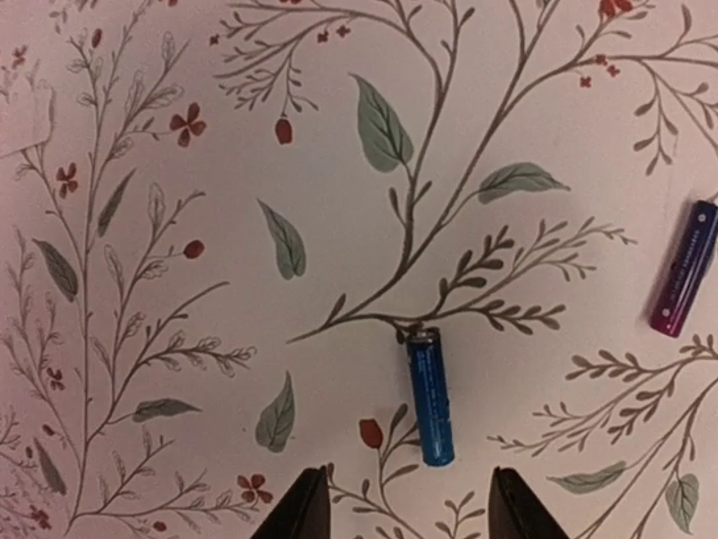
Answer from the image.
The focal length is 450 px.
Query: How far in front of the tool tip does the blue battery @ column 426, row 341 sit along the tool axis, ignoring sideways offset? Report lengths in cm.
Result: 4.2 cm more.
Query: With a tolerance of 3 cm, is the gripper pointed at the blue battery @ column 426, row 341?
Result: yes
